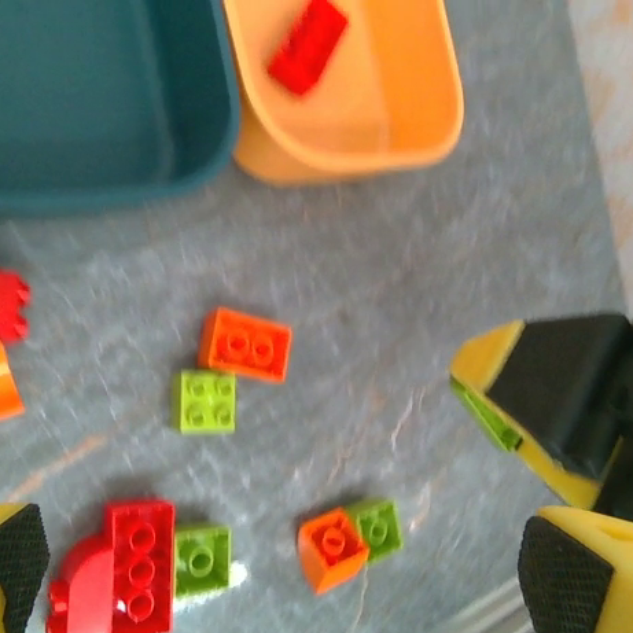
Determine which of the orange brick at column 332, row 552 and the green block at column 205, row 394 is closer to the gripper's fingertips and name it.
green block
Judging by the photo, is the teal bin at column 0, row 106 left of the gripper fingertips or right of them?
left
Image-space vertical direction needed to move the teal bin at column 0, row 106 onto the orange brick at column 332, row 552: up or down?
down
